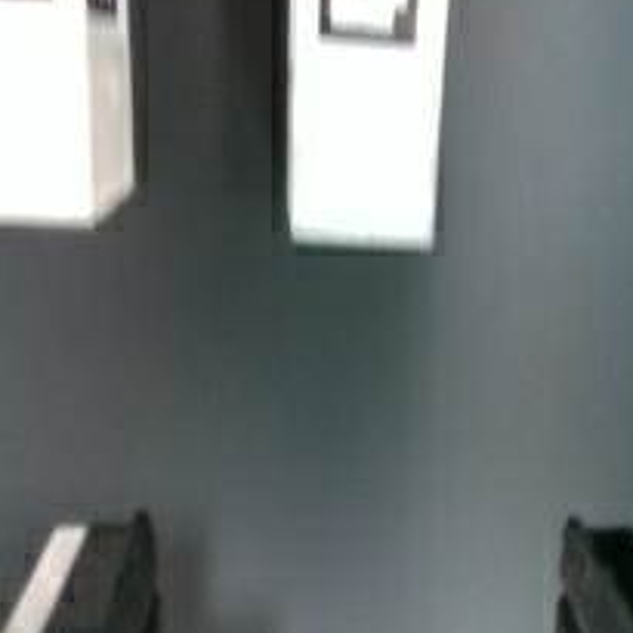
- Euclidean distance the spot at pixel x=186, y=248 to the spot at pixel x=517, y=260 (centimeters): 9.1
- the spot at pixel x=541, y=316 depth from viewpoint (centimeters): 14.1
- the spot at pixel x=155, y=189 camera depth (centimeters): 12.5
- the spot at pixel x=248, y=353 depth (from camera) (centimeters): 13.5
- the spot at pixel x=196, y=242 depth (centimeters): 12.8
